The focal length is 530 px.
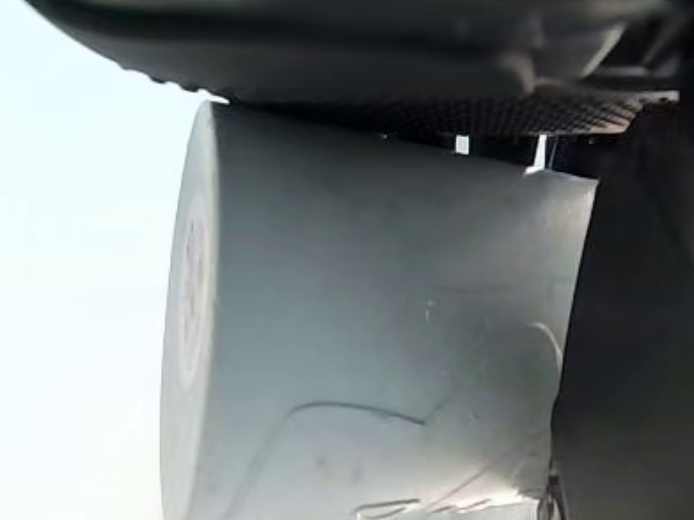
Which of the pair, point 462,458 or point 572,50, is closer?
point 572,50

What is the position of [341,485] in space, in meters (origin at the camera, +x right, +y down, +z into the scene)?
(-0.001, 0.029, 0.069)

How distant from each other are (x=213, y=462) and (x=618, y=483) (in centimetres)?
4.9

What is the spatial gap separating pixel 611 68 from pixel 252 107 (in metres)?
0.046

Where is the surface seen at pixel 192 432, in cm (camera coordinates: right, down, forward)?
(-1.8, 2.1, 7.0)

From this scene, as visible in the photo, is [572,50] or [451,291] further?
[451,291]

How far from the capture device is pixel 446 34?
0.050 m

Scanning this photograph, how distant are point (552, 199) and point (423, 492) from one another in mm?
48

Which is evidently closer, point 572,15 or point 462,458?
point 572,15

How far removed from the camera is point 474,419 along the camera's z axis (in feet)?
0.238

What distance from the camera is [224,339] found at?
0.067 m

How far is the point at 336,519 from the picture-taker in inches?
2.80

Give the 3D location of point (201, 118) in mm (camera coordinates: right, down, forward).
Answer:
(-18, -18, 75)

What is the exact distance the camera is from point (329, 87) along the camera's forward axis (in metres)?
0.064

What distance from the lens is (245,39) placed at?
0.187 ft

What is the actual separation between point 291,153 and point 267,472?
41 millimetres

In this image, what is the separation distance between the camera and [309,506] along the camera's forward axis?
0.070 metres

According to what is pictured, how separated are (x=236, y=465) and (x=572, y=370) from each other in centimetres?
4.4

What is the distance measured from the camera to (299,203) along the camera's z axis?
2.85 inches

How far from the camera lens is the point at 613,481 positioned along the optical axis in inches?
2.39

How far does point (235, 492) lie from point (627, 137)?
0.206ft
